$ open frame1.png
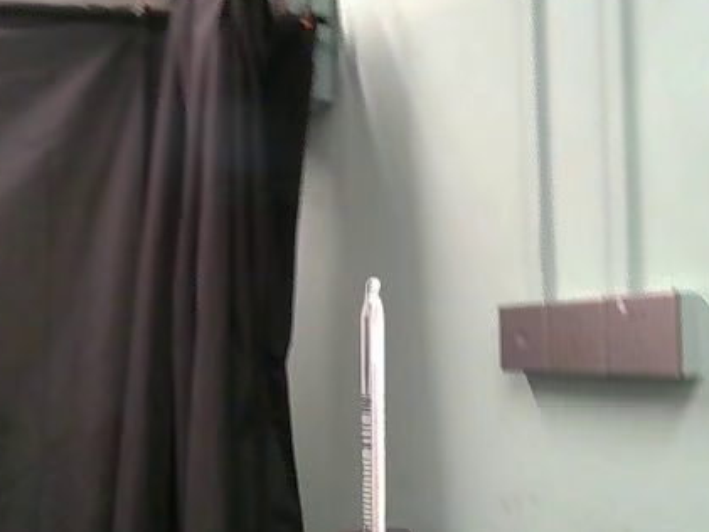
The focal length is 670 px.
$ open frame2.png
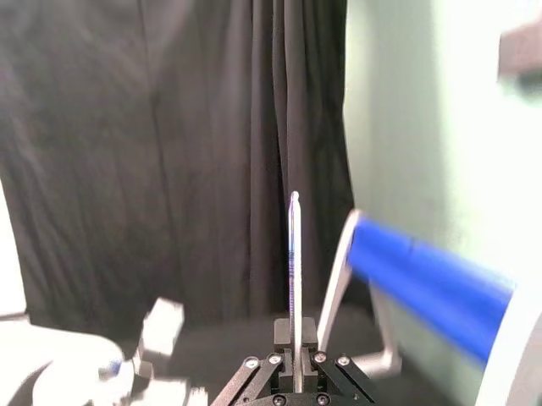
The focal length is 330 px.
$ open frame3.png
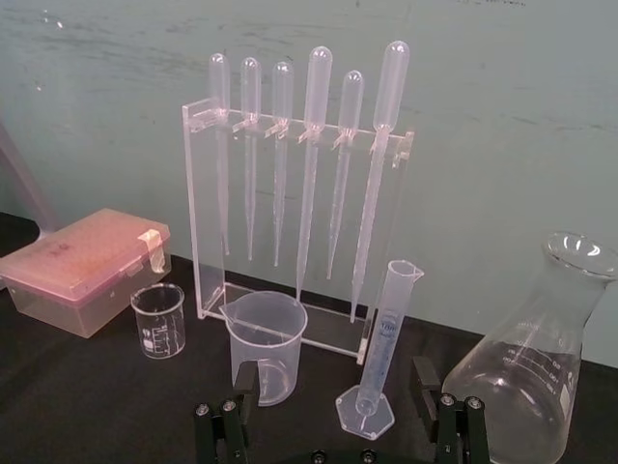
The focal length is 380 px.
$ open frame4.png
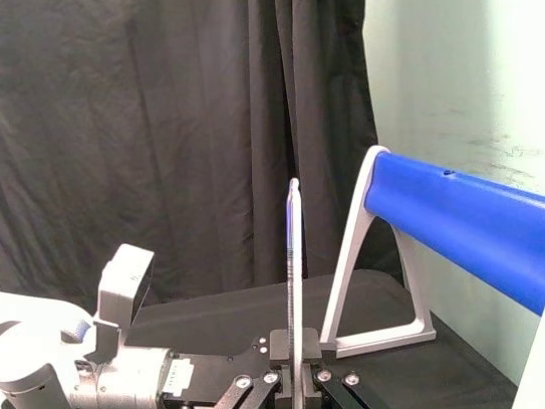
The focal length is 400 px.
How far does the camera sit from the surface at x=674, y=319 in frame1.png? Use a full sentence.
Along the camera's viewing axis, the surface at x=674, y=319 in frame1.png is 66.2 centimetres out.

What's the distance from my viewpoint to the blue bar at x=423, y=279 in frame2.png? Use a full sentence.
The depth of the blue bar at x=423, y=279 in frame2.png is 34.1 centimetres.

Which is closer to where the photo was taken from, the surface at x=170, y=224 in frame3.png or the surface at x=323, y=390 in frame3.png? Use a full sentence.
In the comparison between the surface at x=170, y=224 in frame3.png and the surface at x=323, y=390 in frame3.png, the closer to the camera is the surface at x=323, y=390 in frame3.png.

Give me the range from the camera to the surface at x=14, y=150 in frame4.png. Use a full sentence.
The distance from the camera to the surface at x=14, y=150 in frame4.png comes out to 127.7 centimetres.

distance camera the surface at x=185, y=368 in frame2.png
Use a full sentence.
Along the camera's viewing axis, the surface at x=185, y=368 in frame2.png is 59.9 centimetres out.

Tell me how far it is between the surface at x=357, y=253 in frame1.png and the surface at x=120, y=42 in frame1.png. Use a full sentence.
As the crow flies, the surface at x=357, y=253 in frame1.png to the surface at x=120, y=42 in frame1.png is 62.6 centimetres.

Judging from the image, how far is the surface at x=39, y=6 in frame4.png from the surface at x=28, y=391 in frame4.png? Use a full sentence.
Measured in 3D, the distance from the surface at x=39, y=6 in frame4.png to the surface at x=28, y=391 in frame4.png is 120.5 centimetres.

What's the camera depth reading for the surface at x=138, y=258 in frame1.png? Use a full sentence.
From the look of it, the surface at x=138, y=258 in frame1.png is 122.5 centimetres from the camera.

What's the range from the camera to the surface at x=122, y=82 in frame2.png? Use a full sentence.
The surface at x=122, y=82 in frame2.png appears at a camera distance of 116.4 centimetres.

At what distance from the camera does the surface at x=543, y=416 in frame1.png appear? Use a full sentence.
The depth of the surface at x=543, y=416 in frame1.png is 85.9 centimetres.

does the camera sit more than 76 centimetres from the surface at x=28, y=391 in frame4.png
No

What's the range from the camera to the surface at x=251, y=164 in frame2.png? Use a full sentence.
The camera sees the surface at x=251, y=164 in frame2.png at a depth of 104.5 centimetres.

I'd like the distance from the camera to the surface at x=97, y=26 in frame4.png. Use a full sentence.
The distance from the camera to the surface at x=97, y=26 in frame4.png is 112.5 centimetres.

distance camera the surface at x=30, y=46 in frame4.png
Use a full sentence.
The surface at x=30, y=46 in frame4.png has a depth from the camera of 118.0 centimetres.

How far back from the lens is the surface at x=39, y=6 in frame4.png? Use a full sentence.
The distance between the lens and the surface at x=39, y=6 in frame4.png is 114.1 centimetres.

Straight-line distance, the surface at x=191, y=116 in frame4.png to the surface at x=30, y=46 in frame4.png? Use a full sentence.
A string stretched from the surface at x=191, y=116 in frame4.png to the surface at x=30, y=46 in frame4.png would measure 54.6 centimetres.

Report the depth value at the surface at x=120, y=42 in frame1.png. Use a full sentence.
The depth at the surface at x=120, y=42 in frame1.png is 131.8 centimetres.

